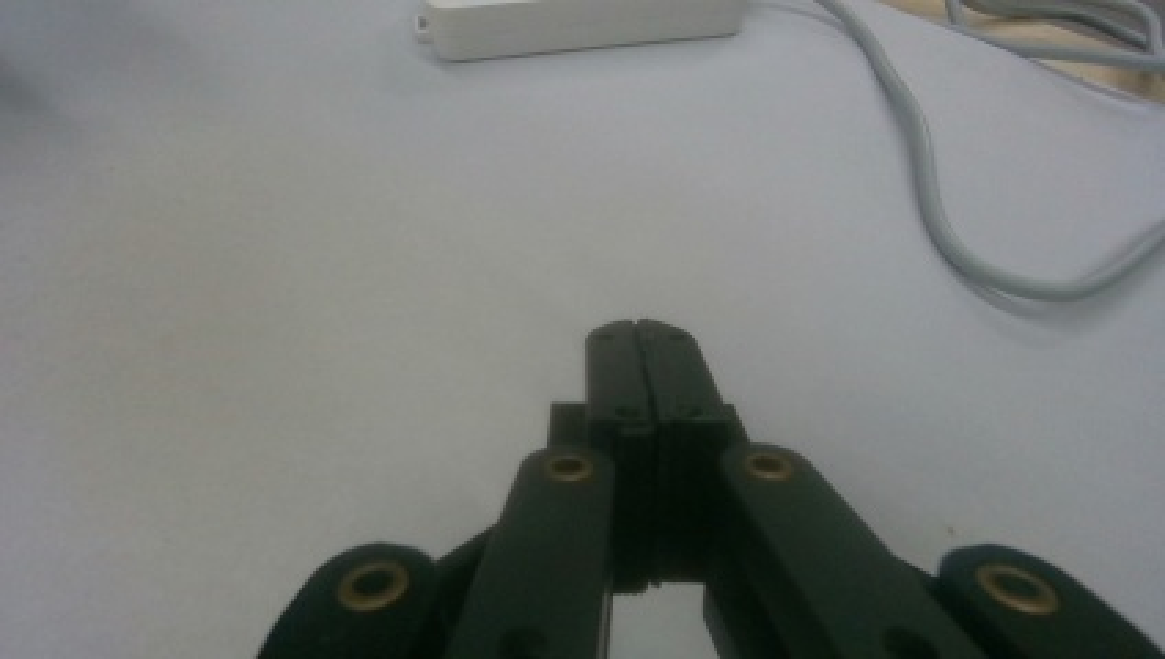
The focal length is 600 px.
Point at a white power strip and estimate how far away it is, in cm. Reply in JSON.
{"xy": [473, 28], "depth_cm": 29.3}
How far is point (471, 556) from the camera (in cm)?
6.7
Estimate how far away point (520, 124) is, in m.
0.280
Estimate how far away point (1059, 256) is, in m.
0.237
